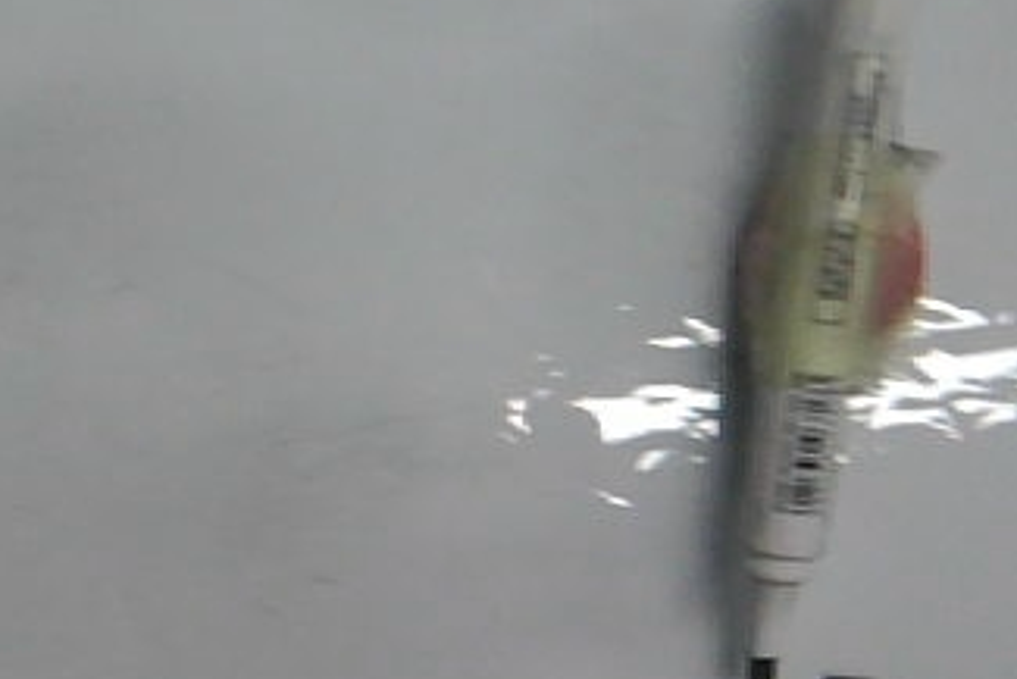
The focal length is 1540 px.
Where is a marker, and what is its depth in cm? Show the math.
Position in the image: (833, 236)
Edges: (742, 284), (917, 288)
Apparent size = √((917 − 742)² + (288 − 284)²) = 175 px
Real size ≈ 2.9 cm
Distance from the camera = focal length × real size ÷ apparent size = 1540 × 2.9 ÷ 175 = 25.5 cm
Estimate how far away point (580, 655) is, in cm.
27.9
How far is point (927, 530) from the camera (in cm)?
27.6
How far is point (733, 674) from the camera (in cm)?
27.8
